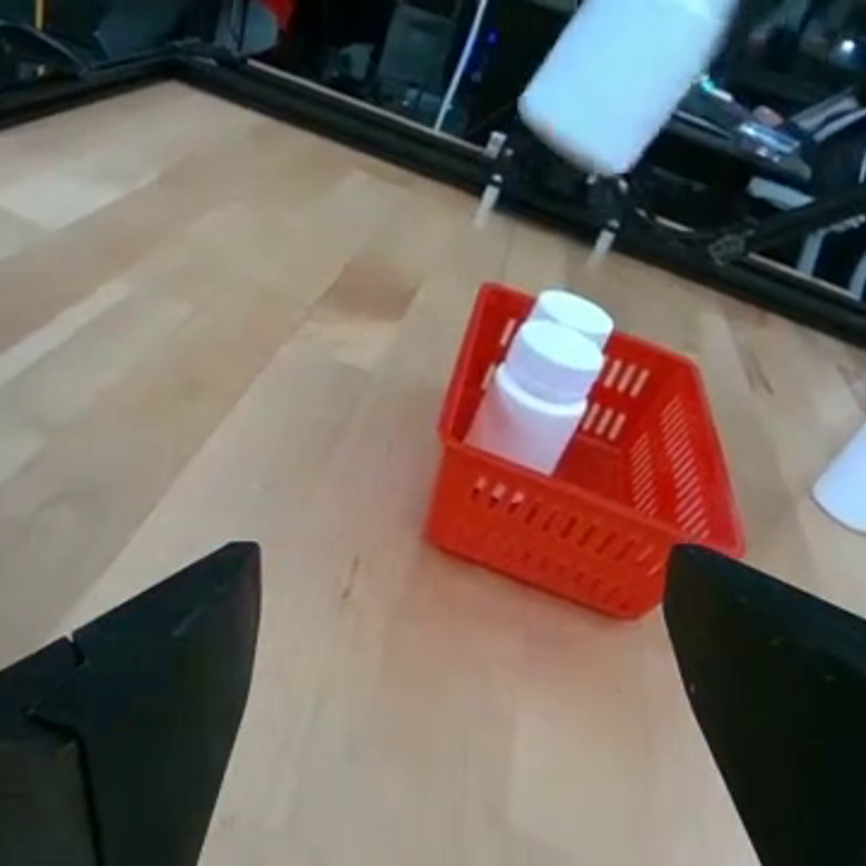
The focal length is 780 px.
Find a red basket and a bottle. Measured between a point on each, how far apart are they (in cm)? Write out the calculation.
Red basket: pixel (573, 530), depth ≈ 28.3 cm
Bottle: pixel (532, 410), depth ≈ 30.7 cm
Offset in the image plane ≈ 4.6 cm
Depth offset = 30.7 - 28.3 = 2.4 cm
Distance = √(offset in the image plane² + depth offset²) = √(4.6² + 2.4²) = 5.2 cm
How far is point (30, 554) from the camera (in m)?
0.252
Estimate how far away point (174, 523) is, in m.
0.282
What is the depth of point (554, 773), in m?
0.247
